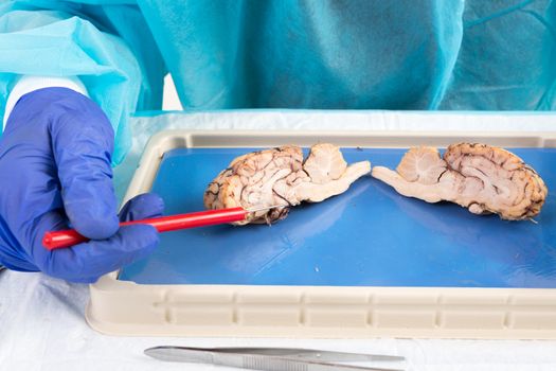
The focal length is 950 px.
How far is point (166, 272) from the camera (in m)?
0.545
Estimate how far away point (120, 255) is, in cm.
50.3
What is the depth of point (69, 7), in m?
0.690
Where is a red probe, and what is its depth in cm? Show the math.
Location: (157, 223)
Opposite edges: (42, 242), (275, 206)
Span in pixels = sqrt((275 - 42)^2 + (242 - 206)^2) = 236 px
Physical span: about 13.2 cm
Depth = focal length * physical span / span in pixels = 950 * 13.2 / 236 = 53.1 cm
